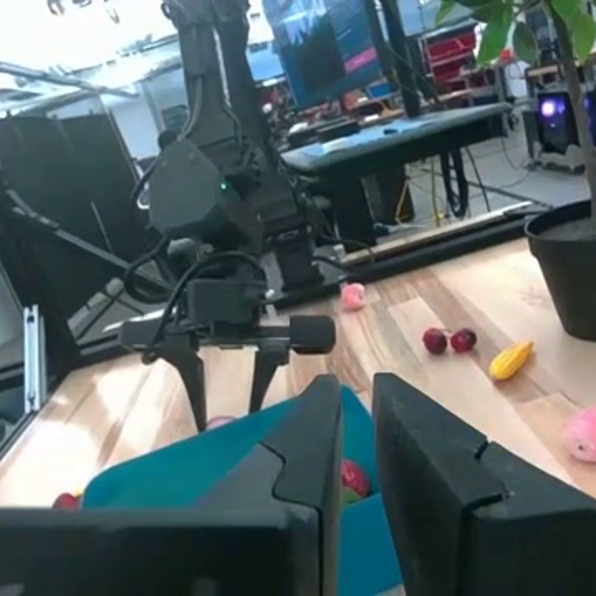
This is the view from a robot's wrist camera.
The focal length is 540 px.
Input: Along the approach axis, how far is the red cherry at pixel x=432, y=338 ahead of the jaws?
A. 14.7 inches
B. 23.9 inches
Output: A.
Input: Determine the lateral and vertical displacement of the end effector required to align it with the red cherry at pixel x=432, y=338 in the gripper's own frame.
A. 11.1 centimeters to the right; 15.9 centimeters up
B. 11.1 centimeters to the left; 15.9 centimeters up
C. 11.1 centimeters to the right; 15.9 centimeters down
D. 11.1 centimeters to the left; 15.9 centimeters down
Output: C.
